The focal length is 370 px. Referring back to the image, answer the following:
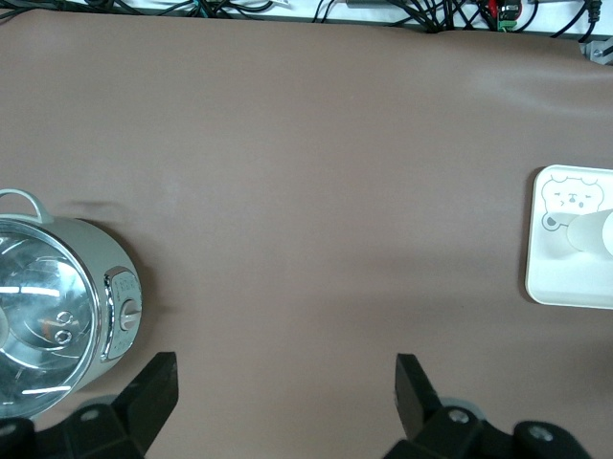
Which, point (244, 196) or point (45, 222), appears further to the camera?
point (244, 196)

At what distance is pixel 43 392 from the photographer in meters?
0.48

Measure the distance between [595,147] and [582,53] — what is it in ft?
0.50

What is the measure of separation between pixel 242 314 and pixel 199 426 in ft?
0.62

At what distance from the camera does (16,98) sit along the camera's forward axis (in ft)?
1.85

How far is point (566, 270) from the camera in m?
0.59

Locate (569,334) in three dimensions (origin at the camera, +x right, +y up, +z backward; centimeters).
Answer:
(41.9, -16.2, -59.3)

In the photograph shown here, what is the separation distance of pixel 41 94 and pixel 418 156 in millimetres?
589

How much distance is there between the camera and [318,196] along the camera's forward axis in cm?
57.9

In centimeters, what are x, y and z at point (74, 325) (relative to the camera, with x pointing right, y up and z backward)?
(-32.7, -12.8, -51.2)

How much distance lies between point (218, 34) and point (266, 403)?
579 mm

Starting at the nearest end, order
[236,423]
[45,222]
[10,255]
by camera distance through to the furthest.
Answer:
[45,222]
[10,255]
[236,423]

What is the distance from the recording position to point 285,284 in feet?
1.90

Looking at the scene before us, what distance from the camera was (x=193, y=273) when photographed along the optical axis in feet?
1.88

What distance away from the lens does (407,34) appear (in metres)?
0.58

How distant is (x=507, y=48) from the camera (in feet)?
1.93

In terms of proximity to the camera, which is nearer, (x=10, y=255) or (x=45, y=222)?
(x=45, y=222)
